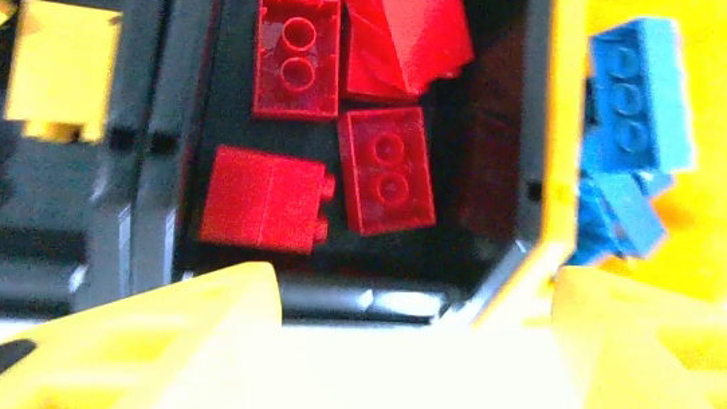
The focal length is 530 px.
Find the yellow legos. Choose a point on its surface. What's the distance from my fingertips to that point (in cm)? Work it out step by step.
Where the fingertips would meet: pixel (416, 293), depth ≈ 9.5 cm
Yellow legos: pixel (65, 65), depth ≈ 16.6 cm
Ahead = object depth - fingertip depth = 16.6 - 9.5 = 7.1 cm
Right of the fingertips ≈ -11.2 cm
Down from the fingertips ≈ -5.0 cm
Straight-line distance = sqrt(ahead^2 + right^2 + down^2) = sqrt(7.1^2 + (-11.2)^2 + (-5.0)^2) = 14.2 cm
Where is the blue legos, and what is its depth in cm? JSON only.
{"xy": [635, 98], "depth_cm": 21.9}
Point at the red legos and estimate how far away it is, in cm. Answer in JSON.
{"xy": [386, 172], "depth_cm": 21.1}
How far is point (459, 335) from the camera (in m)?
0.24
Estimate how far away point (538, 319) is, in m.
0.21
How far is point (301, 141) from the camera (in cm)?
22.0
